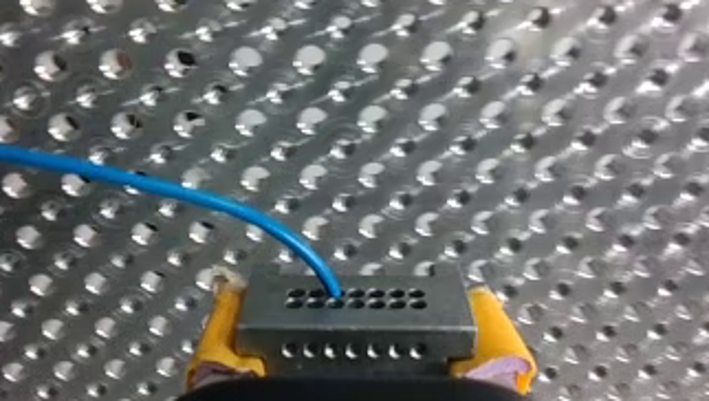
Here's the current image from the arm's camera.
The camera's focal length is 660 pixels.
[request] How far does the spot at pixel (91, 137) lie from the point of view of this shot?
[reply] 0.217m
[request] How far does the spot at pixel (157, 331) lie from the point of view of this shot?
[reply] 0.253m
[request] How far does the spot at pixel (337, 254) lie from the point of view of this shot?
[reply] 0.240m
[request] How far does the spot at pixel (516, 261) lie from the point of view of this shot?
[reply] 0.242m
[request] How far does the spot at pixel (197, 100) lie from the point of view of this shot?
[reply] 0.212m
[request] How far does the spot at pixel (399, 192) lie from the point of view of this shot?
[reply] 0.229m
